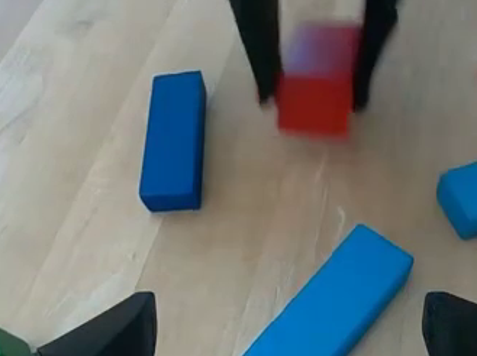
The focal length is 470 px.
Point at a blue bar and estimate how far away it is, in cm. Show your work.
Location: (321, 323)
Edge pixels: (291, 300), (351, 349)
Size in the image = sqrt((351 - 291)^2 + (349 - 300)^2) = 77 px
Physical size ≈ 2.6 cm
Depth = focal length * physical size / size in the image = 470 * 2.6 / 77 = 15.9 cm
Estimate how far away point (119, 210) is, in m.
0.214
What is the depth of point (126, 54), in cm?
26.6
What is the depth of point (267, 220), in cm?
19.9
